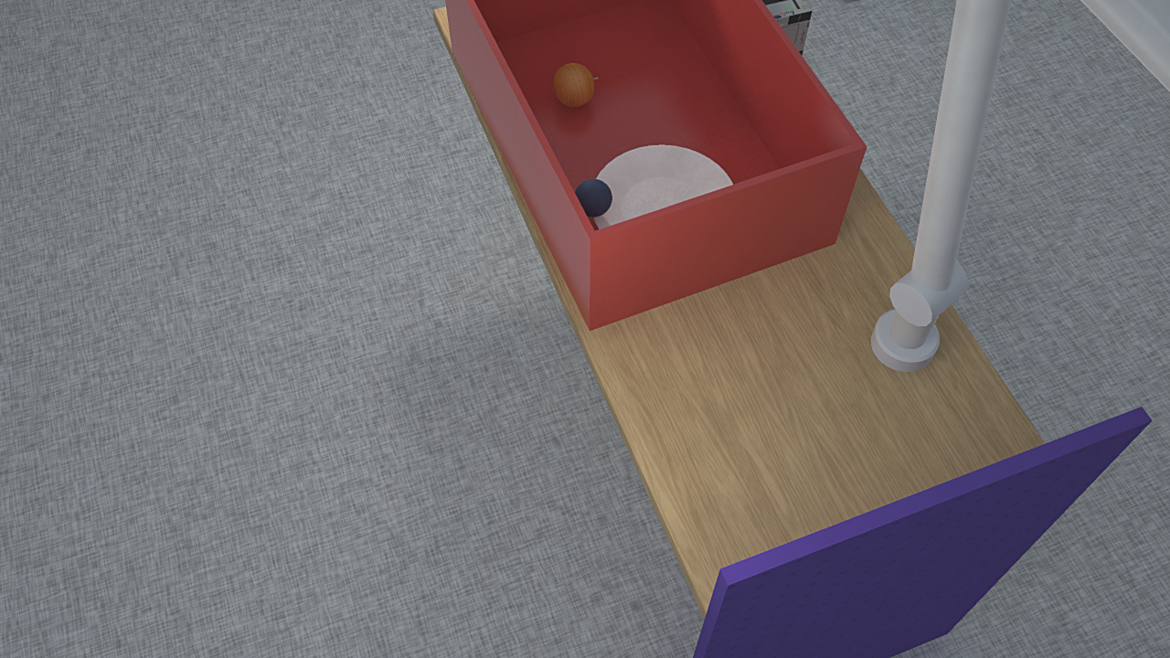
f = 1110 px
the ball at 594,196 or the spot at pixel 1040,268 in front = ball at 594,196
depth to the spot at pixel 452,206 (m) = 2.52
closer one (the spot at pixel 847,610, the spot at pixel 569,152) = spot at pixel 847,610
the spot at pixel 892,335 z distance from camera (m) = 1.53
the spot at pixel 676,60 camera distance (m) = 1.86
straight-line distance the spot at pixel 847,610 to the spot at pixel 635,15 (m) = 1.04
